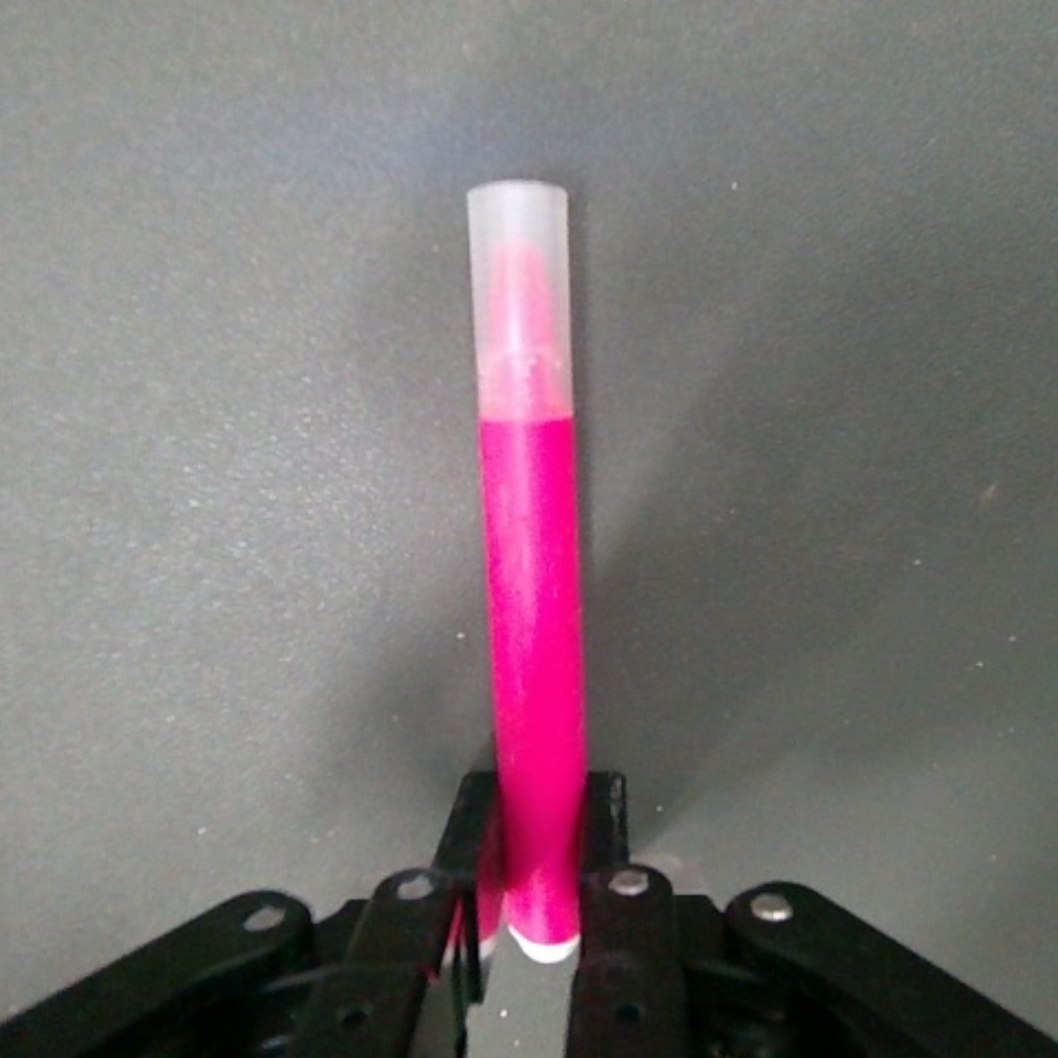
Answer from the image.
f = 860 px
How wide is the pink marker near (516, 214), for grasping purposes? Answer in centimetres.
1.5 centimetres.
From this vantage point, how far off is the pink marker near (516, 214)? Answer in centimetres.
12.7 centimetres.
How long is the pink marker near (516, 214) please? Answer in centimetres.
12.9 centimetres.
